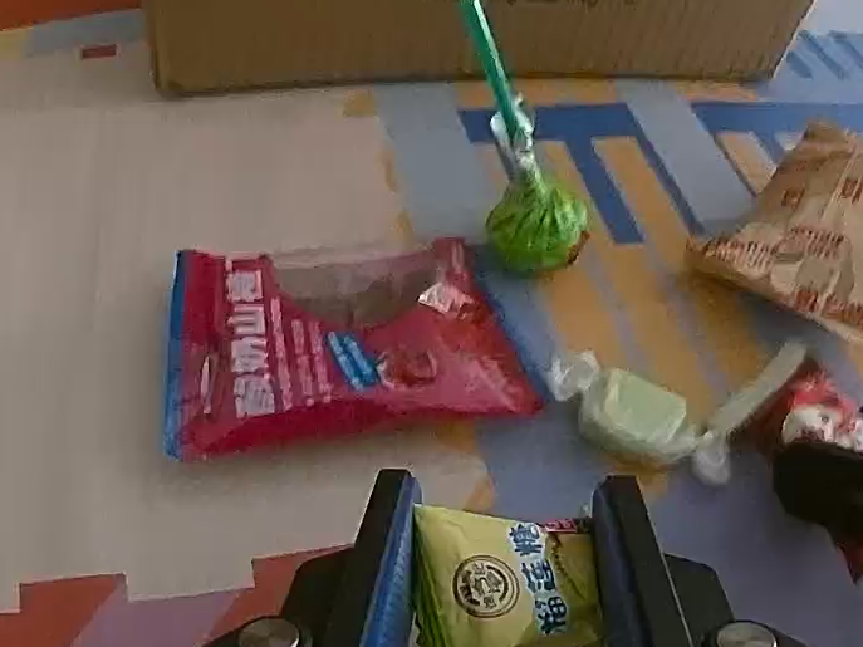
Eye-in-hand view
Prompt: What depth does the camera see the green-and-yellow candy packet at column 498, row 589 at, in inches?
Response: approximately 4.1 inches

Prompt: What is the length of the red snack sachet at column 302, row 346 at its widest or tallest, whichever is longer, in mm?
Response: approximately 76 millimetres

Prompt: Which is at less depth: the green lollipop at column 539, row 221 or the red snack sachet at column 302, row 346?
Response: the red snack sachet

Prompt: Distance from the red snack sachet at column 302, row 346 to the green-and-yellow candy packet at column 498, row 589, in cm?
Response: approximately 7.7 centimetres

